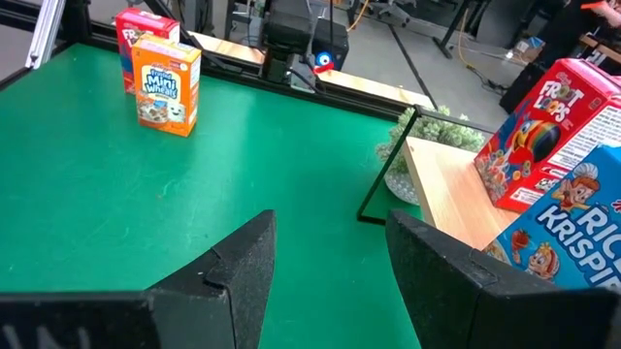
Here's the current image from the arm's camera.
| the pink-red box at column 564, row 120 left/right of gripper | right |
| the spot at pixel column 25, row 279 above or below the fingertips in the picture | below |
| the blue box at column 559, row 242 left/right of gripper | right |
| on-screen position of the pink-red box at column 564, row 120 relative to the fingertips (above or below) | above |
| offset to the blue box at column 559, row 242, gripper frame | right: 11.5 cm, down: 3.3 cm, forward: 4.1 cm |
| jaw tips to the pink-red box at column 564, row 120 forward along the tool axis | 15.2 cm |
